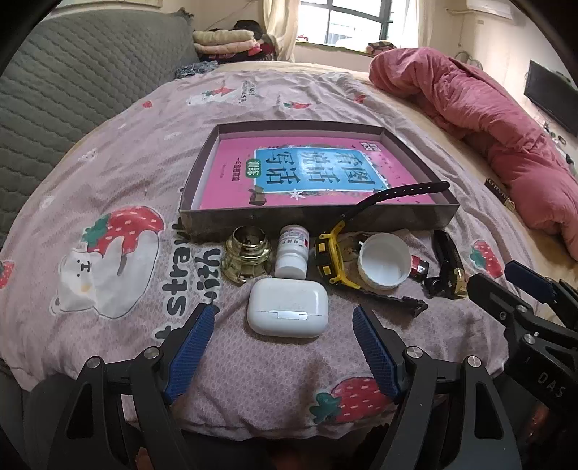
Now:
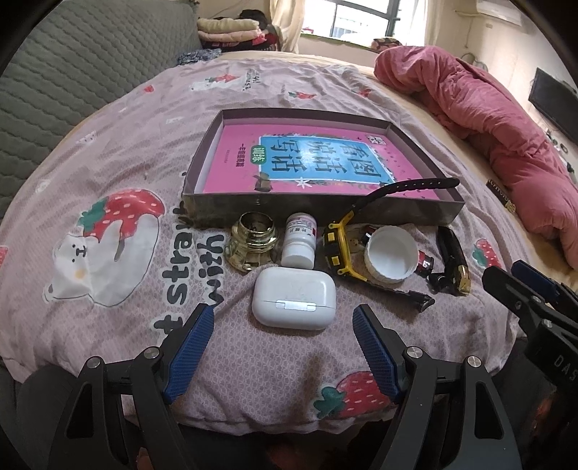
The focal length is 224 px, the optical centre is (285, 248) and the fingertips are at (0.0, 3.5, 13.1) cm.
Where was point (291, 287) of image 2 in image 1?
[283, 297]
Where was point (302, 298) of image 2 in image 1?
[294, 307]
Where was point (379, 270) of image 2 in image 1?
[371, 277]
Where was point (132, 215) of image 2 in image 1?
[133, 231]
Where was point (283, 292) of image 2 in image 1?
[276, 302]
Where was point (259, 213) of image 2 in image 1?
[253, 227]
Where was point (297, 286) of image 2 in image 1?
[289, 296]
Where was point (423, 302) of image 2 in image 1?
[417, 307]
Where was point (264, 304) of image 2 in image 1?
[259, 314]
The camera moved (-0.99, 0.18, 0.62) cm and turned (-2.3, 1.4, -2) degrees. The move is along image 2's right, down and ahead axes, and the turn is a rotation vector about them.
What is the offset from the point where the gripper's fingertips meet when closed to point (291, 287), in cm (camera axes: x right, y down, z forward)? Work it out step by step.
Same point in image 1: (283, 297)
Lens distortion: small
With the camera's turn undone = (283, 297) rotated by (2.3, -1.4, 2) degrees = (276, 287)
Disparity in x = 276 - 291 = -15 px
Pixels from centre = 276 - 285 = -9 px
Depth = (focal length · move right - pixels from centre · move ahead) / disparity = (224 · (-0.99) - (-9) · 0.62) / (-15) = (-221.76 - (-5.58)) / (-15) = -216.18 / (-15) = 14.4 cm
Right of the camera = (x - centre x) · depth / focal length = (291 - 285) · 14.4 / 224 = 0.4 cm
Down from the camera = (y - centre y) · depth / focal length = (287 - 248) · 14.4 / 224 = 2.5 cm
Offset = (right, down, depth) - fingertips = (0.4, 2.5, 14.4) - (0.0, 3.5, 13.1) = (0.4, -1.0, 1.3) cm
Between the fingers? no
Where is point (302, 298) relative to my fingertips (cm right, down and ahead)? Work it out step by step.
Same point in image 1: (294, 307)
Lens distortion: small
With the camera's turn undone = (294, 307) rotated by (2.3, -1.4, 2) degrees = (287, 298)
Disparity in x = 287 - 302 = -15 px
Pixels from centre = 287 - 285 = 2 px
Depth = (focal length · move right - pixels from centre · move ahead) / disparity = (224 · (-0.99) - 2 · 0.62) / (-15) = (-221.76 - 1.24) / (-15) = -223 / (-15) = 14.9 cm
Right of the camera = (x - centre x) · depth / focal length = (302 - 285) · 14.9 / 224 = 1.1 cm
Down from the camera = (y - centre y) · depth / focal length = (298 - 248) · 14.9 / 224 = 3.3 cm
Offset = (right, down, depth) - fingertips = (1.1, 3.3, 14.9) - (0.0, 3.5, 13.1) = (1.1, -0.2, 1.8) cm
Between the fingers? no
